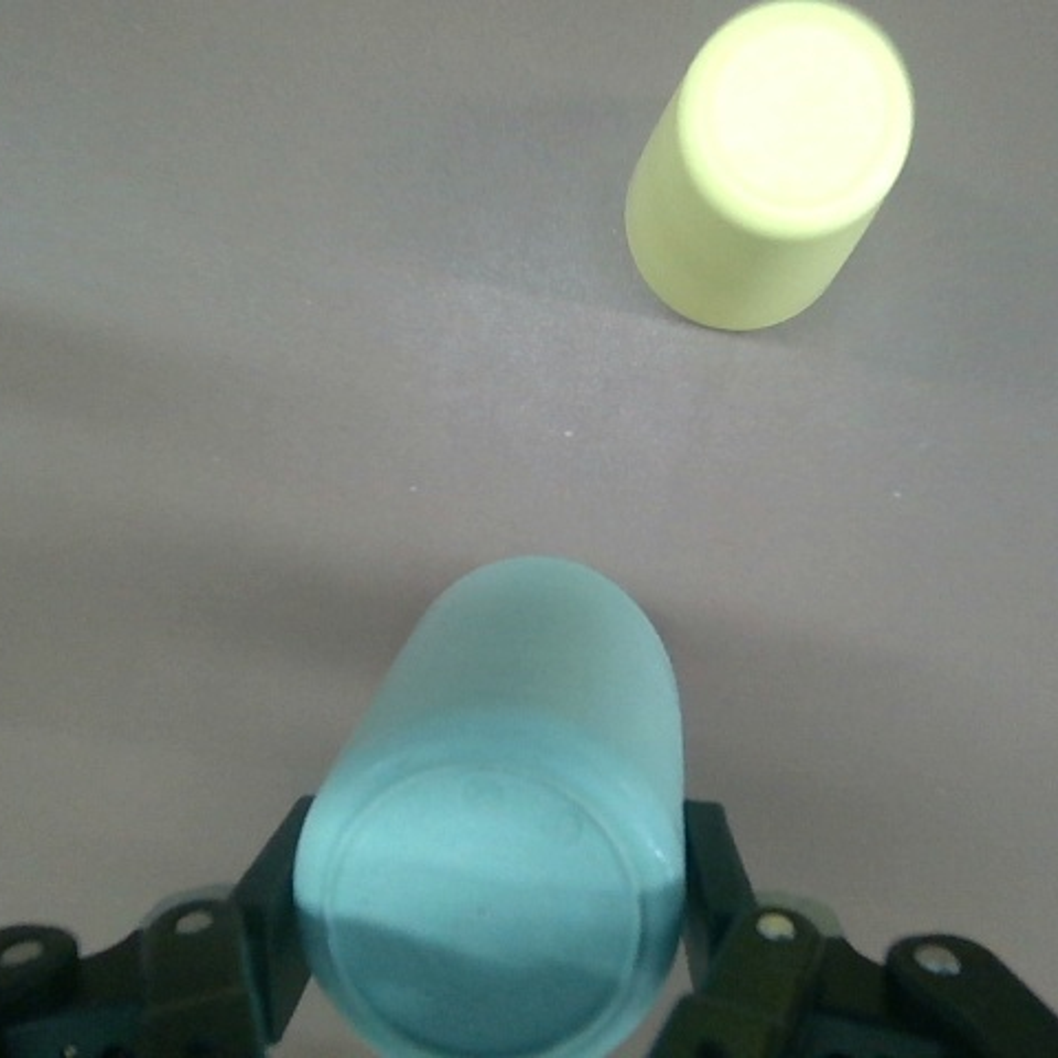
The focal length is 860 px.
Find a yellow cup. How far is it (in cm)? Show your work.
Location: (770, 164)
Endpoints: (668, 105), (869, 220)
Apparent size = sqrt((869 - 668)**2 + (220 - 105)**2) = 232 px
Real size ~ 5.6 cm
Depth = focal length * real size / apparent size = 860 * 5.6 / 232 = 20.8 cm
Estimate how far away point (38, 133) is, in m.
0.285
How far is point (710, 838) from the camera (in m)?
0.138
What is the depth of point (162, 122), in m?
0.284
